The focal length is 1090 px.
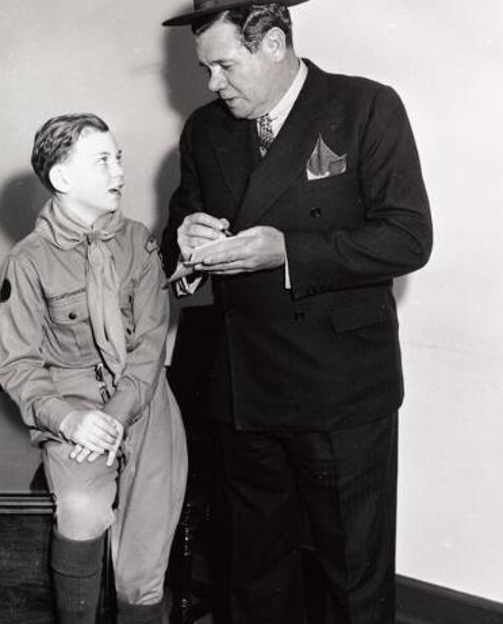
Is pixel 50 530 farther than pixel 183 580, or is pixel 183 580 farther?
pixel 183 580

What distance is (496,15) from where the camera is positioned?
307cm

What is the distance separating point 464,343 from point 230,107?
3.90ft

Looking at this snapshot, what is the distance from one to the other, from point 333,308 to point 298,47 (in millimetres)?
1226

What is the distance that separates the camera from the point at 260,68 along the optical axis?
2.48 meters

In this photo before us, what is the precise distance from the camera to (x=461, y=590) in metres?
3.49

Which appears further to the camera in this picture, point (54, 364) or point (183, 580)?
point (183, 580)

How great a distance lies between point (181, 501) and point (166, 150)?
5.25ft

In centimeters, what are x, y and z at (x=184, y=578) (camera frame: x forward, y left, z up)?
(341, 21, -84)

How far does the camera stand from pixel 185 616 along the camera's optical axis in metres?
3.40

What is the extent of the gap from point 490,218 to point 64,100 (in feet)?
5.82

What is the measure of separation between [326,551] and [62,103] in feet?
7.28

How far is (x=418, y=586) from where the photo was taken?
3562 millimetres

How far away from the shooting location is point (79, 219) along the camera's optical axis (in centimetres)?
262

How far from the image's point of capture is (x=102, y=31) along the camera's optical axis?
3962mm

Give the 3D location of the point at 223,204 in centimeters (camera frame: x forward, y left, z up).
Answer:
(264, 7, 26)

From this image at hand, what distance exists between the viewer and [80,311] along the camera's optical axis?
2.59 metres

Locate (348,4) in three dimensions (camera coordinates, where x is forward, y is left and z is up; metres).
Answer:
(3.33, -0.30, 0.94)

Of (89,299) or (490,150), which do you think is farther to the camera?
(490,150)

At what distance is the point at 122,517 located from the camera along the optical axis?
264 centimetres

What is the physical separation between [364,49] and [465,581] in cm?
171
